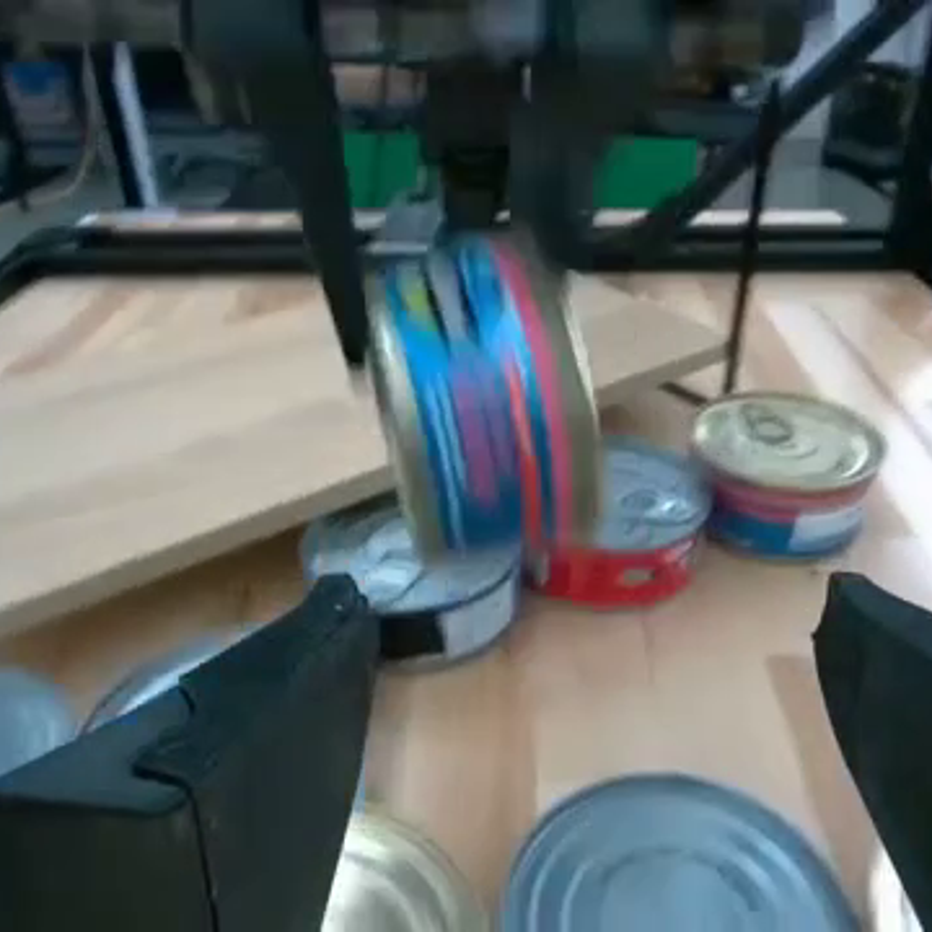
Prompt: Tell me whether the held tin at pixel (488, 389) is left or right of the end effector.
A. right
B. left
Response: B. left

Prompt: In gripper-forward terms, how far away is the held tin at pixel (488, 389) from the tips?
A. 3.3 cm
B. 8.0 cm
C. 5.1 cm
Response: B. 8.0 cm

